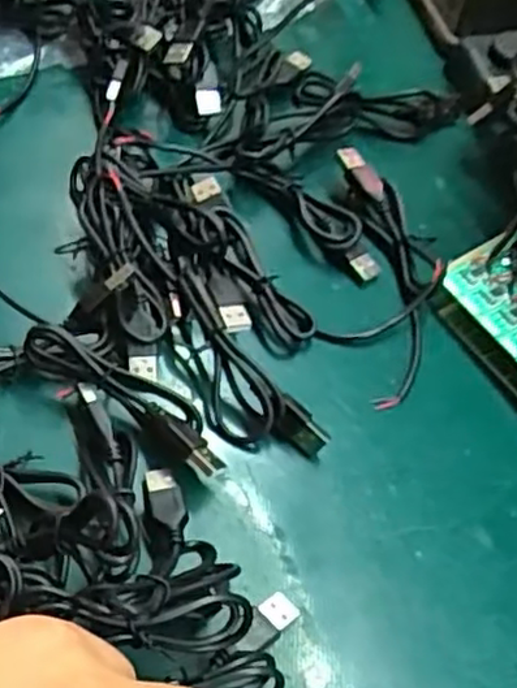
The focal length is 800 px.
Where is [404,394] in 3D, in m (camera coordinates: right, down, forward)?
(0.064, 0.025, 0.376)

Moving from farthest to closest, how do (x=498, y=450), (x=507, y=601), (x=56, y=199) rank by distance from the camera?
(x=56, y=199) → (x=498, y=450) → (x=507, y=601)

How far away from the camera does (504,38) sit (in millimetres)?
501

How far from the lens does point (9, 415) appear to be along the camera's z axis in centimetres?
33.9

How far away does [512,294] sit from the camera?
399mm

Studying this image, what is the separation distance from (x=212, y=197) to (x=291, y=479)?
0.147 metres

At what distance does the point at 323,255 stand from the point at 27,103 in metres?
0.182

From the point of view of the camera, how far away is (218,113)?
453mm

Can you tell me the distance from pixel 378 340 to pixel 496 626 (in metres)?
0.139

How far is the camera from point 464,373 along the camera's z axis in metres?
0.393

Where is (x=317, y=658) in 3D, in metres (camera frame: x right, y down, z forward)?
(0.022, 0.118, 0.292)

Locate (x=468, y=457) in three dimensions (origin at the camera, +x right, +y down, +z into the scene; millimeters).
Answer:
(89, 51, 362)

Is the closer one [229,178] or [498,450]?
[498,450]

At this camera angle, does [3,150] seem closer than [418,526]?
No

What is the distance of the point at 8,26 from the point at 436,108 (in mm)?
243

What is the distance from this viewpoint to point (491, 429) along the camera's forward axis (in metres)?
0.376

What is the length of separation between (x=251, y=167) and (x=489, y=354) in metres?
0.150

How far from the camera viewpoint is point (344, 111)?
463 millimetres

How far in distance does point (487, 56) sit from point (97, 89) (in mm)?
219

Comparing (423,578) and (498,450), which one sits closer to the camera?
(423,578)

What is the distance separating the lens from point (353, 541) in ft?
1.072

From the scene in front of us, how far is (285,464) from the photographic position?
341 mm

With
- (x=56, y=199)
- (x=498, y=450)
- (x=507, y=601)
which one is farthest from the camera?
(x=56, y=199)
